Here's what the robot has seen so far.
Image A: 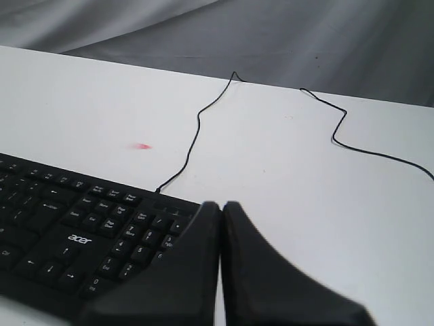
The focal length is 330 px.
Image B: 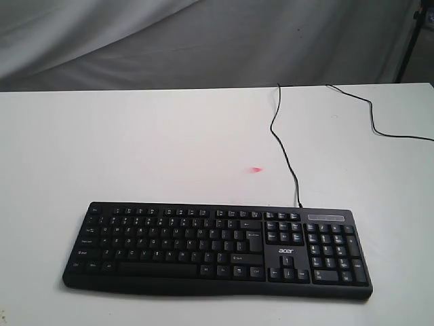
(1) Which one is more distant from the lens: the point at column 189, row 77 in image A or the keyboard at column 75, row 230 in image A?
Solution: the point at column 189, row 77 in image A
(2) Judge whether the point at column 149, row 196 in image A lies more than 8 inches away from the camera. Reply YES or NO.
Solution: YES
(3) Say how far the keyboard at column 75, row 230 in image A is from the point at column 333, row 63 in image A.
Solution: 43.1 inches
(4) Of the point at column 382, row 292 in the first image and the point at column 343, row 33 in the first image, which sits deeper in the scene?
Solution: the point at column 343, row 33 in the first image
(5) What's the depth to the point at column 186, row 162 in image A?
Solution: 17.7 inches
